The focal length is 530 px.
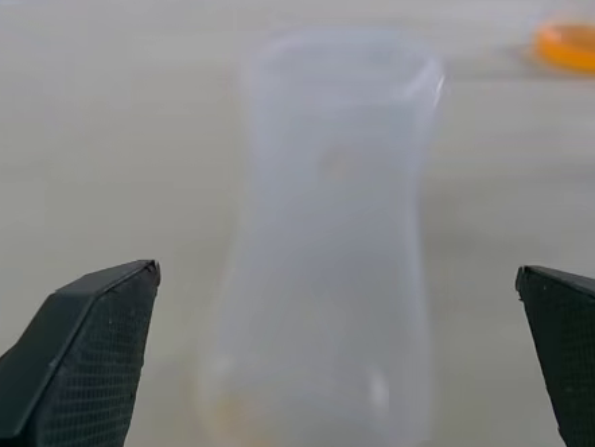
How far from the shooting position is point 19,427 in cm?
5.4

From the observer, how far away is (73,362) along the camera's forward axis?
0.064 metres

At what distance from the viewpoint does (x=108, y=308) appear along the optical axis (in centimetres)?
7.6

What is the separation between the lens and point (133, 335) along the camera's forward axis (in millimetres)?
87

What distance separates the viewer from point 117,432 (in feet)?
0.255

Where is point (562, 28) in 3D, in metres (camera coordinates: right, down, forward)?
(0.203, -0.150, 0.408)

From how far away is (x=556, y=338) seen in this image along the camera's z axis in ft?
0.285

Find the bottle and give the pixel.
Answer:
[330,261]

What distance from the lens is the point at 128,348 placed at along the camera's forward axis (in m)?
0.083

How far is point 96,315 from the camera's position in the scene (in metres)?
0.071

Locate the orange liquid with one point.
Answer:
(590, 47)
